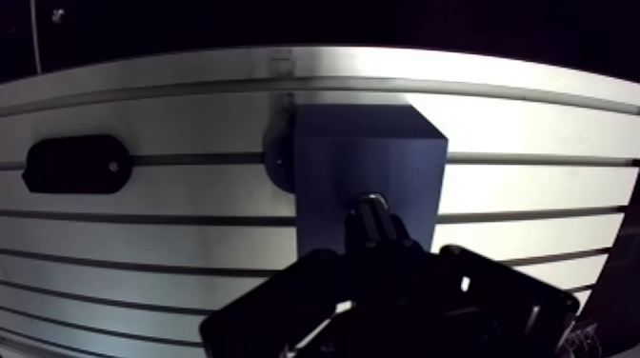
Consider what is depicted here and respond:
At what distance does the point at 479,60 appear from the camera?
212mm

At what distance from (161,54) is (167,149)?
0.066 metres

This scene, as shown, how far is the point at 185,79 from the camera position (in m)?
0.222

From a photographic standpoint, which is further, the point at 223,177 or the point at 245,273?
the point at 245,273

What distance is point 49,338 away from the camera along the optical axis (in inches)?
13.90

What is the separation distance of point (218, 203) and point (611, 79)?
0.330m

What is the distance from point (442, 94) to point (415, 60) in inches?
1.17

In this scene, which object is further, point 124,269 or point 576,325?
point 576,325

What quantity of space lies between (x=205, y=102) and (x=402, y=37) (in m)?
0.133

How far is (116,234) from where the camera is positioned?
0.908 ft

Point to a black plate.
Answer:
(75, 164)

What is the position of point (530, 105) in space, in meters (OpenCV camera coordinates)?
(0.162, -0.056, 0.223)

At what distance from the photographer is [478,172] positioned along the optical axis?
9.75 inches

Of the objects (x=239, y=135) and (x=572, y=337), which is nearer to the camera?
(x=239, y=135)

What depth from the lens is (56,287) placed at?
1.015 feet

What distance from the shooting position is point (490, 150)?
9.42 inches

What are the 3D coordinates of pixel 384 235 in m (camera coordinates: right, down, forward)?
(0.032, 0.021, 0.146)

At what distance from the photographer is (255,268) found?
288mm
